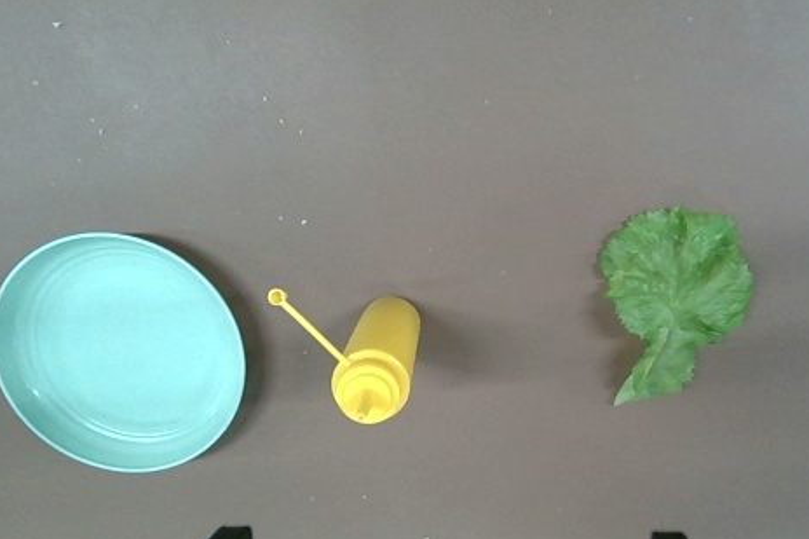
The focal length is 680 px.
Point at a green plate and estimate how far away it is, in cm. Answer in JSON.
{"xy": [117, 346], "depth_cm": 54.5}
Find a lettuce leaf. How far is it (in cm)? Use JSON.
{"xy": [675, 271], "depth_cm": 52.7}
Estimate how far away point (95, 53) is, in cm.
49.3
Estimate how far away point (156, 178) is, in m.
0.517
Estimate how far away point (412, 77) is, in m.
0.500
